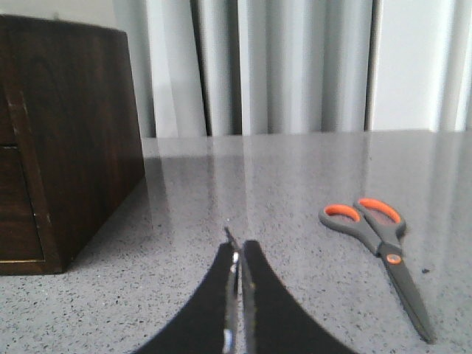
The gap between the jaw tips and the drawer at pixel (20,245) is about 260 mm.
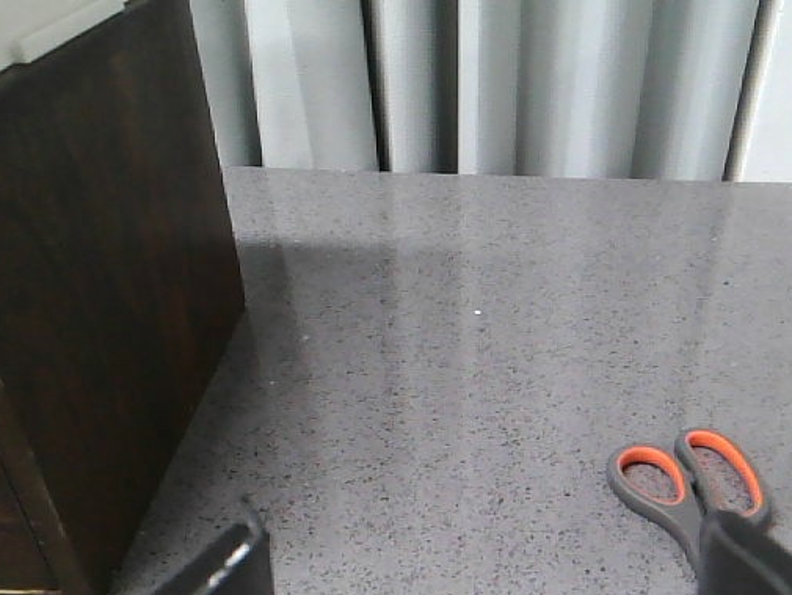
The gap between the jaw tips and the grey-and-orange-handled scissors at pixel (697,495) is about 300 mm.
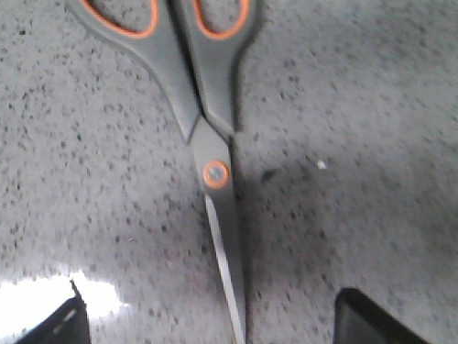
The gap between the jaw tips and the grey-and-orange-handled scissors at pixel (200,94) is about 107 mm.
